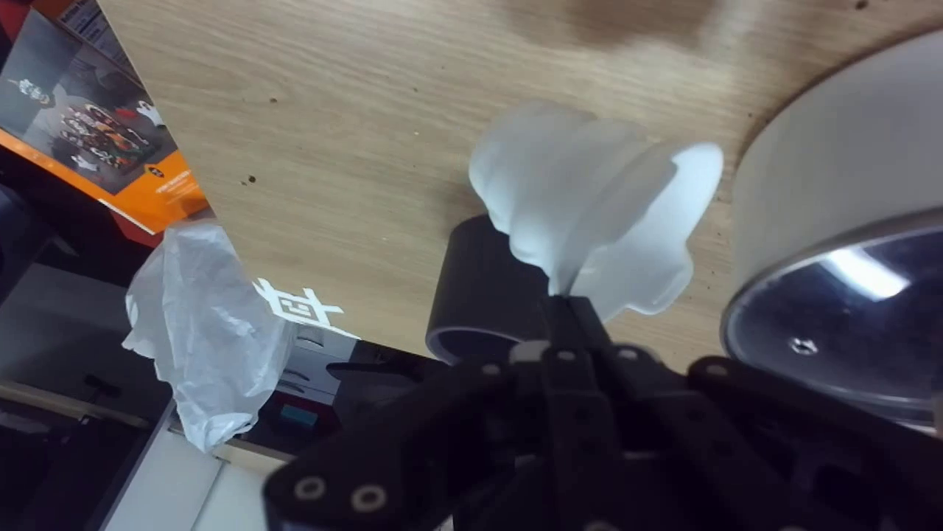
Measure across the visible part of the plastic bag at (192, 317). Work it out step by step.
True size ≈ 28.7 cm
Edge pixels: (148, 258), (260, 408)
Size in pixels = √((260 - 148)² + (408 - 258)²) = 187 px
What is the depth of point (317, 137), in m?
0.32
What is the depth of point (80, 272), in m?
2.88
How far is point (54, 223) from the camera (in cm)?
244.3
